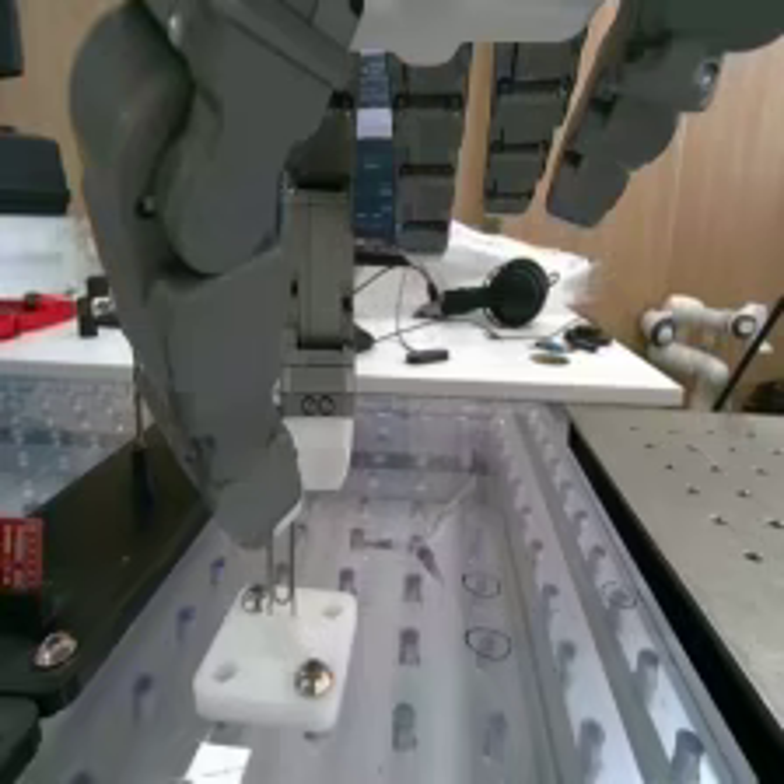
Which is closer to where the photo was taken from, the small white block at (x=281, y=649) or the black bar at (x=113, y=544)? The small white block.
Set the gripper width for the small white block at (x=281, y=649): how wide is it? 3.9cm.
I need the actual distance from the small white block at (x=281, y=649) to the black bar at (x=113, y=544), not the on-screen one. 8.5cm.
